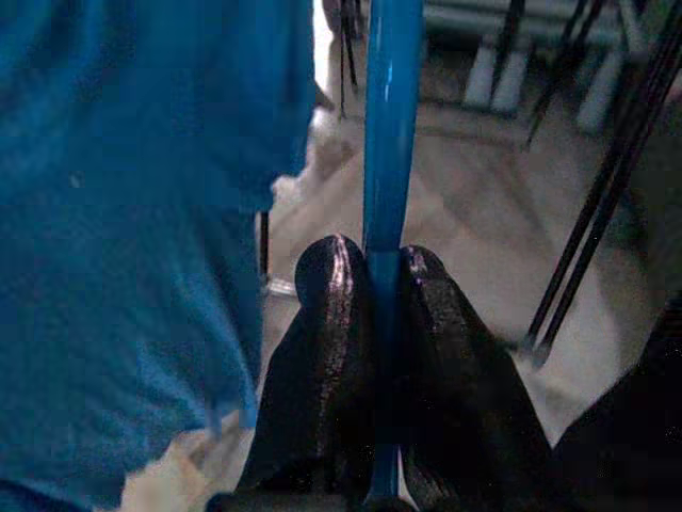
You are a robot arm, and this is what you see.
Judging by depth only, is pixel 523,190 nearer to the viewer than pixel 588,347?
No
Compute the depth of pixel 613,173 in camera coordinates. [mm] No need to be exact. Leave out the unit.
620
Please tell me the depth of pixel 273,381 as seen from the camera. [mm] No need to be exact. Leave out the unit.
63
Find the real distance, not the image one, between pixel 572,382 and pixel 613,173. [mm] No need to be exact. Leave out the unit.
415
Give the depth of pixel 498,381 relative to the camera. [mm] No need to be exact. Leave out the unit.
61
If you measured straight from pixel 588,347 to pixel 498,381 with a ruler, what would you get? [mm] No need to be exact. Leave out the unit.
936
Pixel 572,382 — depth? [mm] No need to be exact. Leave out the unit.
820
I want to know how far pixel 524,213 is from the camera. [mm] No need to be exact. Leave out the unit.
1016
